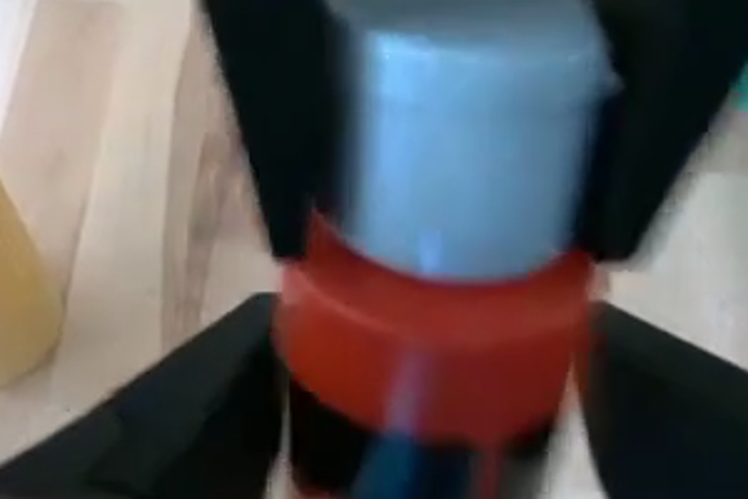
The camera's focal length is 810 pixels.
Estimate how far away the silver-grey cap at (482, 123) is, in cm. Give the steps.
True size ≈ 2.0 cm
Edges: (348, 126), (594, 121)
Size in the image = √((594 − 348)² + (126 − 121)²) = 246 px
Distance from the camera = focal length × true size / size in the image = 810 × 2.0 / 246 = 6.6 cm
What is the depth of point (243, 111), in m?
0.064
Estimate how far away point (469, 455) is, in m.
0.077
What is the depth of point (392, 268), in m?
0.073
